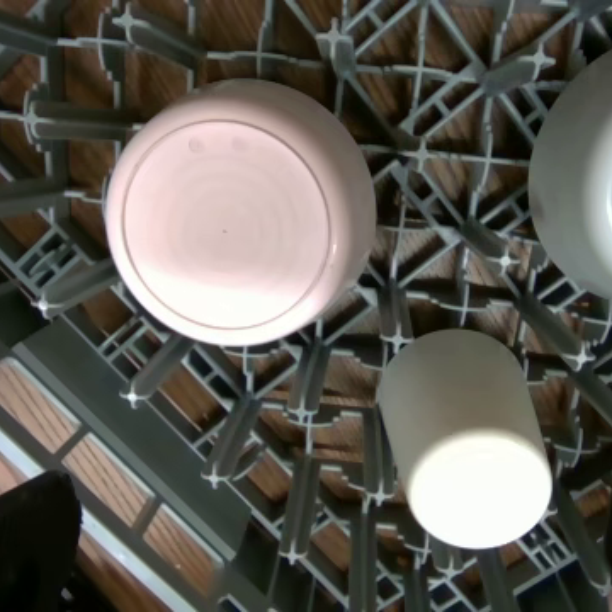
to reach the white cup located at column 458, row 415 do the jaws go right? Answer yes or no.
Yes.
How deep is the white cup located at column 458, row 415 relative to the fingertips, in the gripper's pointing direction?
10.5 cm.
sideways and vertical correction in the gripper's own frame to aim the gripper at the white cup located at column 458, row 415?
Right: 4.5 cm and down: 6.1 cm.
